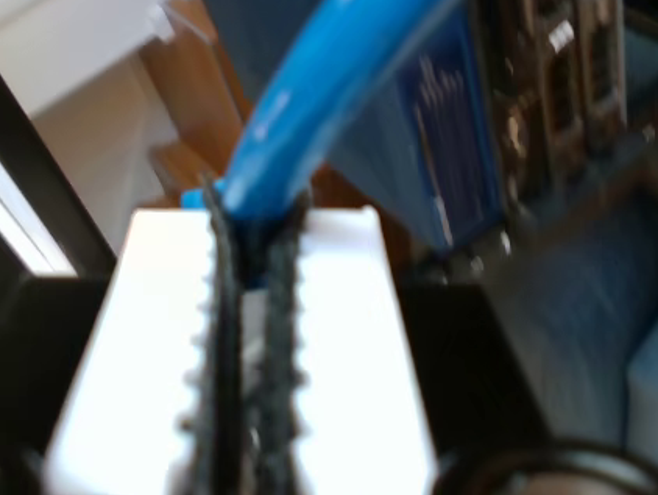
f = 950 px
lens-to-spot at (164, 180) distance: 154.9 inches
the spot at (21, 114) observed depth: 12.5 inches
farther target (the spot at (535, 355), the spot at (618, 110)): the spot at (535, 355)
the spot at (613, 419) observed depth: 46.6 inches
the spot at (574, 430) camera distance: 44.9 inches
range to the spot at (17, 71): 131.7 inches
